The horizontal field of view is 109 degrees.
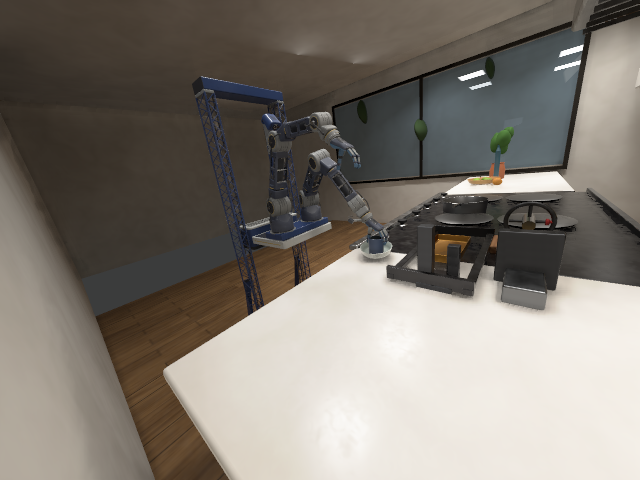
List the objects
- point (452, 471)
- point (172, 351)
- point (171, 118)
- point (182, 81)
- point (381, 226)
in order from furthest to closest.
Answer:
point (171, 118)
point (182, 81)
point (172, 351)
point (381, 226)
point (452, 471)

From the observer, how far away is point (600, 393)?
42.7 cm

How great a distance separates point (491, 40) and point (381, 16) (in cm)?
190.5

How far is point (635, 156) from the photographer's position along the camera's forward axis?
2.88 m

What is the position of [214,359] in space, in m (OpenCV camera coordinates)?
(-0.296, 0.335, 0.639)

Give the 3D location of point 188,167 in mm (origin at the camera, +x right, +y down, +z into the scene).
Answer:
(-3233, -1782, 5602)

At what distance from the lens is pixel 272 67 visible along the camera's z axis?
3.68 m

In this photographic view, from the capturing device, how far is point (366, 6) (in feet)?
8.36

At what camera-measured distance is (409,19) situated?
114.18 inches

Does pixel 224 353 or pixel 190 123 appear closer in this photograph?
pixel 224 353

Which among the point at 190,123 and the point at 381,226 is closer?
the point at 381,226

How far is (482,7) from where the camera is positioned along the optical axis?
9.379 feet

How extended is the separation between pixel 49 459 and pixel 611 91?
517.9 centimetres

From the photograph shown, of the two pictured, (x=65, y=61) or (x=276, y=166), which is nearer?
(x=276, y=166)

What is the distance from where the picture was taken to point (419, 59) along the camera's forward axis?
13.114ft

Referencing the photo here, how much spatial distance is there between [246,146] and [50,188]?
416.1 centimetres

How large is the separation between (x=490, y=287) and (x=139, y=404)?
89.21 inches

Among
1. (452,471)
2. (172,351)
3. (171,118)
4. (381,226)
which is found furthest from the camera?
(171,118)

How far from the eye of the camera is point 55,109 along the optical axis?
3.95 meters

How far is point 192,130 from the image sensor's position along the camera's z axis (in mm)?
5589

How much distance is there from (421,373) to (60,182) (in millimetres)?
6178

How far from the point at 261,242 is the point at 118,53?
11.062 feet

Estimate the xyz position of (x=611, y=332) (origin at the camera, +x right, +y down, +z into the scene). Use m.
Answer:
(0.707, 0.224, 0.552)
